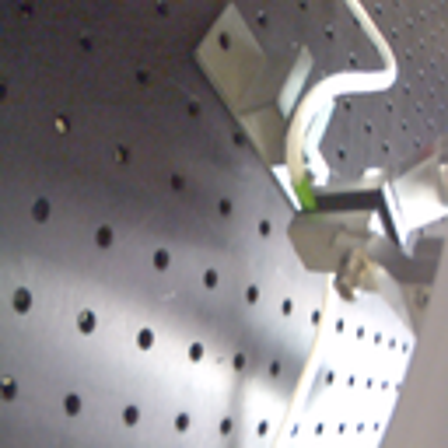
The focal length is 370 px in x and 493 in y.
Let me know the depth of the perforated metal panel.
about 14.2cm
